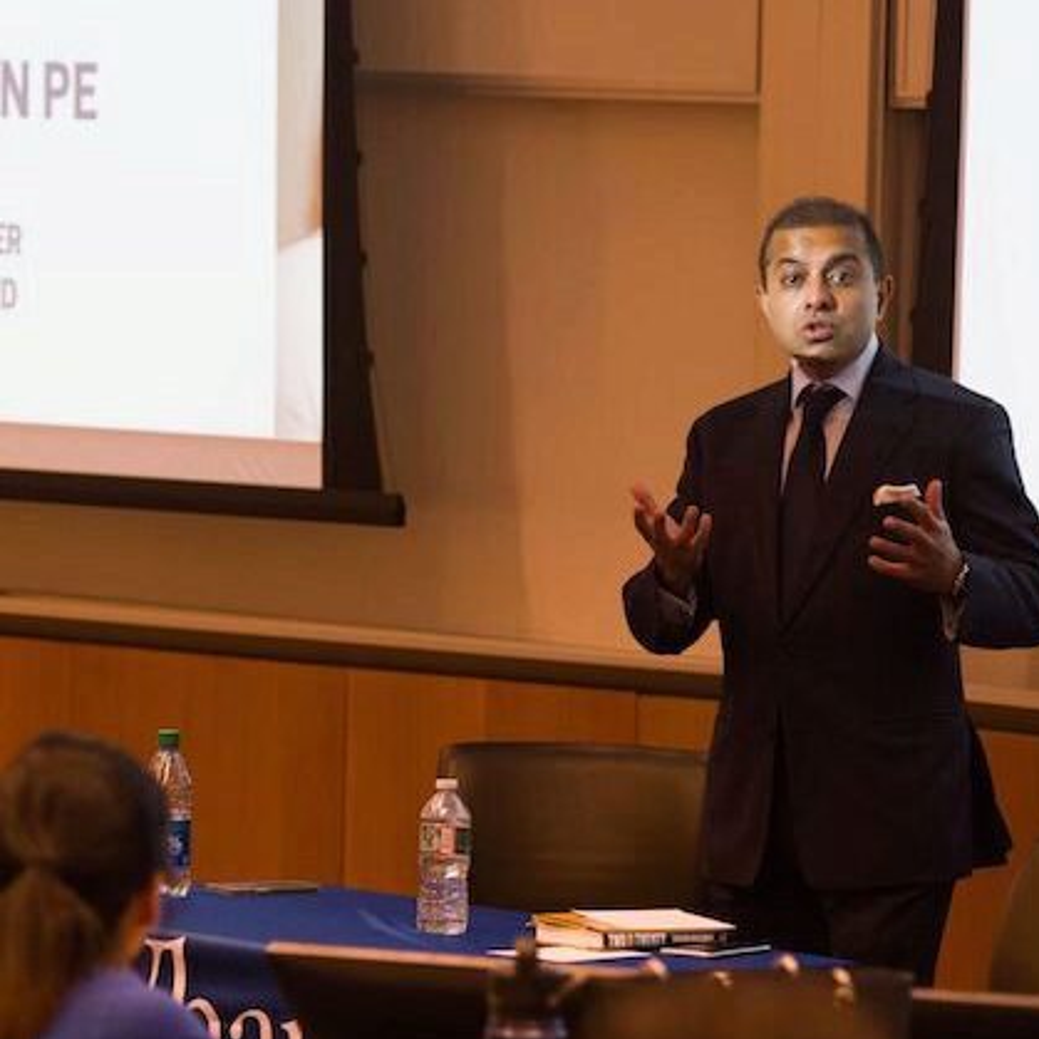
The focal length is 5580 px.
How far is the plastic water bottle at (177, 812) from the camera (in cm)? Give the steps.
Opposite edges: (165, 727), (184, 896)
Physical size ≈ 26.8 cm
Apparent size = √((184 − 165)² + (896 − 727)²) = 170 px
Depth = focal length × physical size / apparent size = 5580 × 26.8 / 170 = 879.7 cm
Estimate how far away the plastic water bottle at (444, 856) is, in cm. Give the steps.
Opposite edges: (446, 776), (442, 936)
Physical size ≈ 23.2 cm
Apparent size = √((446 − 442)² + (936 − 776)²) = 160 px
Depth = focal length × physical size / apparent size = 5580 × 23.2 / 160 = 809.1 cm
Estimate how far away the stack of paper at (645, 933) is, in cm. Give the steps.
Opposite edges: (532, 929), (734, 929)
Physical size ≈ 26.6 cm
Apparent size = 734 − 532 = 202 px
Depth = focal length × physical size / apparent size = 5580 × 26.6 / 202 = 734.8 cm
